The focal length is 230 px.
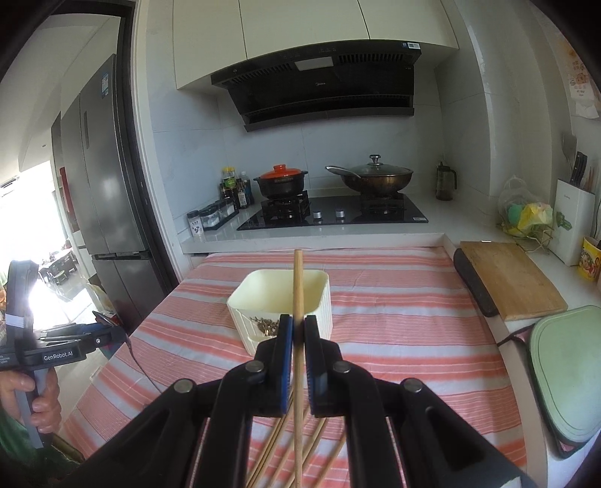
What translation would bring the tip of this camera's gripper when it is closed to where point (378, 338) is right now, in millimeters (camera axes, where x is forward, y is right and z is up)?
(273, 154, -114)

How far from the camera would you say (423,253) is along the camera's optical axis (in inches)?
25.84

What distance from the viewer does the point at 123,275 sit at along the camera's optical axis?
1.092 meters

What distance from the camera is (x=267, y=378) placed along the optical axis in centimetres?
7.3

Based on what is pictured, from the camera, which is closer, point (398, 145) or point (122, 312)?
point (398, 145)

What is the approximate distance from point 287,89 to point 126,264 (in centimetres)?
123.2

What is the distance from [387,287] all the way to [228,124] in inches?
49.37

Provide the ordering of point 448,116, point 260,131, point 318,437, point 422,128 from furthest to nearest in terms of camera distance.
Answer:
point 260,131 → point 422,128 → point 448,116 → point 318,437

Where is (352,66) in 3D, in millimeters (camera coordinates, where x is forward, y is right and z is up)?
(729, 244, 851)

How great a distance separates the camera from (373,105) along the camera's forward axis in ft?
2.958

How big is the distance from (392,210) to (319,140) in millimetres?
579

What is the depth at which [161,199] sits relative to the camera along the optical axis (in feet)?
2.610

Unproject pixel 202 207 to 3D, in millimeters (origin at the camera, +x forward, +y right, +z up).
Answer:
(1075, -474, 261)

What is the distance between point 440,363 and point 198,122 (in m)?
1.351

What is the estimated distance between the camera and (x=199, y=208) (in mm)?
1050

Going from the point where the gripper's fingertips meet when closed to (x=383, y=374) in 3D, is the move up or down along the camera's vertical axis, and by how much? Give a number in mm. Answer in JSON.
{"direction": "down", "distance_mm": 157}

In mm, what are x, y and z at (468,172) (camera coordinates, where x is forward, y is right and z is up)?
(741, 744, 379)

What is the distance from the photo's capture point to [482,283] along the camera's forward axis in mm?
385

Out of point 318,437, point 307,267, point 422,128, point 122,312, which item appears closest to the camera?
point 318,437

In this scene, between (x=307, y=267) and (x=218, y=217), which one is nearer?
(x=307, y=267)

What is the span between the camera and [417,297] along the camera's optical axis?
485 millimetres

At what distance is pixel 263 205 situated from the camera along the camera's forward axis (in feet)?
3.353

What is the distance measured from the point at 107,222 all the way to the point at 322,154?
4.062 ft

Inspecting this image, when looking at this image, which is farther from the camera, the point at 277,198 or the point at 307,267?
the point at 277,198

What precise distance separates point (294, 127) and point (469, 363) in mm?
1271

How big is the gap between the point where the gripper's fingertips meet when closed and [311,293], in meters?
0.297

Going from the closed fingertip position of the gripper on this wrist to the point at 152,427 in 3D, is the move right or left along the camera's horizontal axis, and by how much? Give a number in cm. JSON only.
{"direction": "left", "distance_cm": 4.4}
